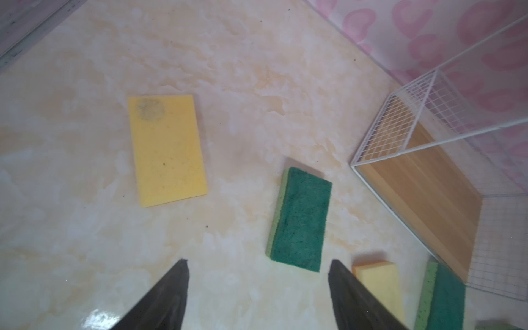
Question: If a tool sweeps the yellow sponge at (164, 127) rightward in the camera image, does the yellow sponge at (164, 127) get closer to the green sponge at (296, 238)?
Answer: yes

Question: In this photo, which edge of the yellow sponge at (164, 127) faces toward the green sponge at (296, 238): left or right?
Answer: right

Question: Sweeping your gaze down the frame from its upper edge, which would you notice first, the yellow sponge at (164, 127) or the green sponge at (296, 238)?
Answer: the yellow sponge

